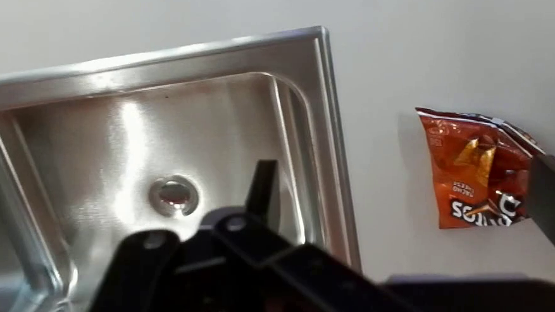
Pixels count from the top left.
The distance from the camera to the spot at pixel column 439, row 281 is 9.6 cm.
The distance between the camera and the spot at pixel column 542, row 14 comes out to 39.4 cm.
The spot at pixel column 400, row 26 has a depth from the camera of 41.2 cm.
Of the pair the spot at pixel column 413, row 126 and the spot at pixel column 9, row 281, the one farther out is the spot at pixel column 9, row 281.
Taking depth into account, the spot at pixel column 9, row 281 and the spot at pixel column 413, row 126 are 52.6 cm apart.
The camera is separated from the spot at pixel column 343, row 253 by 50.8 cm.
distance from the spot at pixel column 439, row 281 to the spot at pixel column 343, row 253 is roughly 42.2 cm
From where the picture was taken, the spot at pixel column 149, row 163 is about 59.5 cm away.
